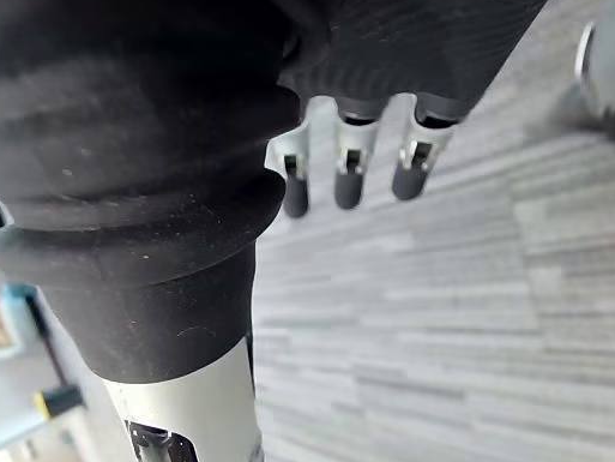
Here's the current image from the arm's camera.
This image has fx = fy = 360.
In the real scene, point [408, 253] and point [296, 25] are separated by 661 mm, point to point.
In terms of distance to the camera, between point [580, 282] and point [408, 253] the larger belongs to point [408, 253].
The camera sees point [296, 25] at a depth of 68 mm.
The distance from the camera to point [365, 364] comes out to 866 mm.
